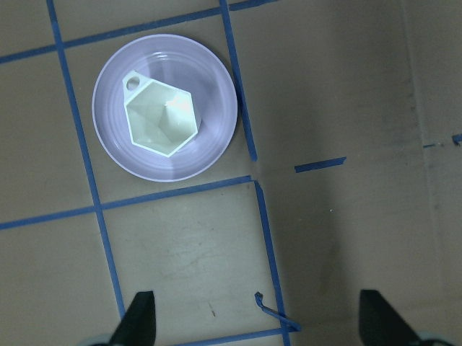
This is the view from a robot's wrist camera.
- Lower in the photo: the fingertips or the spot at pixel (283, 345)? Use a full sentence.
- In the photo, the spot at pixel (283, 345) appears lower than the fingertips.
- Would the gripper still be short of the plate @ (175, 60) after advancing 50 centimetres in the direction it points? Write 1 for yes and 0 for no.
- 0
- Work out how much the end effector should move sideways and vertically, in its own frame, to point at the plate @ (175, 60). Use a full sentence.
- It's 3.6 inches left and 7.1 inches up in the gripper's frame.
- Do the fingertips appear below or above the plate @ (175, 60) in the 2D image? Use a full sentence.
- In the 2D image, the fingertips are below the plate @ (175, 60).
